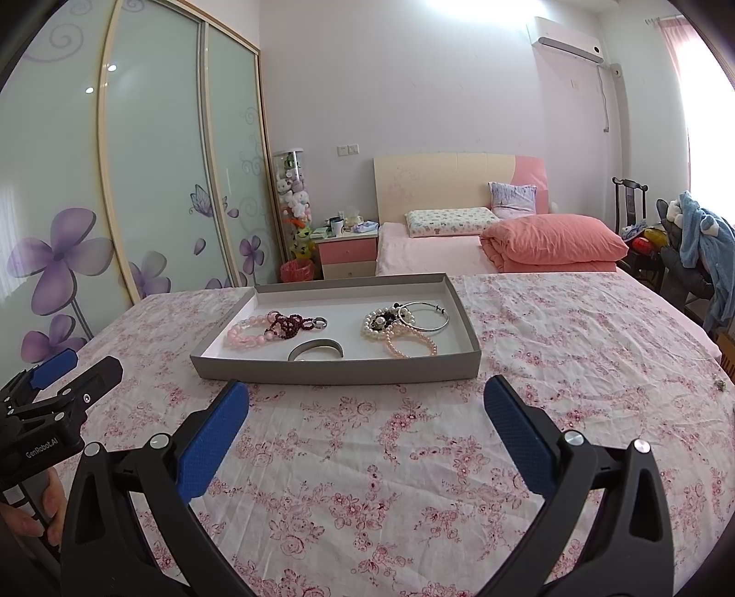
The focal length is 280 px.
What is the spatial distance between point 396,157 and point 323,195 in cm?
68.4

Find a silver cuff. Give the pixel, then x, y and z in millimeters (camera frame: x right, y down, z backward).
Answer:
(316, 349), at (-62, 63, -342)

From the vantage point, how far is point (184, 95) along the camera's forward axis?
102.5cm

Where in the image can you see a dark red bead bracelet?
(290, 324)

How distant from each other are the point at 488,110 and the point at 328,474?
2580 mm

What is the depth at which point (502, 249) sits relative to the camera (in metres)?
1.237

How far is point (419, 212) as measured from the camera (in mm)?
2037

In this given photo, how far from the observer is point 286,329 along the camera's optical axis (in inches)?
14.80

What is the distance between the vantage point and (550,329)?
319 millimetres

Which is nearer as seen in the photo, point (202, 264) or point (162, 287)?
point (162, 287)

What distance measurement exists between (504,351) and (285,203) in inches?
84.95

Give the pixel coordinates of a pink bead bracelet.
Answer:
(246,333)

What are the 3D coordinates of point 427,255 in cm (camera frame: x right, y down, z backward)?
(33.5, -23.7, -153.4)

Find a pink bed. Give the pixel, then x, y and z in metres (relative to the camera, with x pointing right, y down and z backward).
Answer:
(506, 244), at (0.621, -0.242, -1.144)

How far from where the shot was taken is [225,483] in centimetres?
17.6

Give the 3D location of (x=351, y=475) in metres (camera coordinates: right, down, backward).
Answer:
(-0.012, 0.136, -0.187)

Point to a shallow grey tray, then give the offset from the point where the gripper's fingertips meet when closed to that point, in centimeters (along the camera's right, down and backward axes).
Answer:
[336,370], offset (-3.1, 3.4, -14.0)

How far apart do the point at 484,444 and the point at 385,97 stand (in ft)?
7.928

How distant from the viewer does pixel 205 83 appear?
1117 millimetres

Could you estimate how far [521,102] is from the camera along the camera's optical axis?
1739 millimetres

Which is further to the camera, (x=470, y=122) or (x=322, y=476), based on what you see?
(x=470, y=122)

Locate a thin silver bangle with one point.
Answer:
(425, 315)
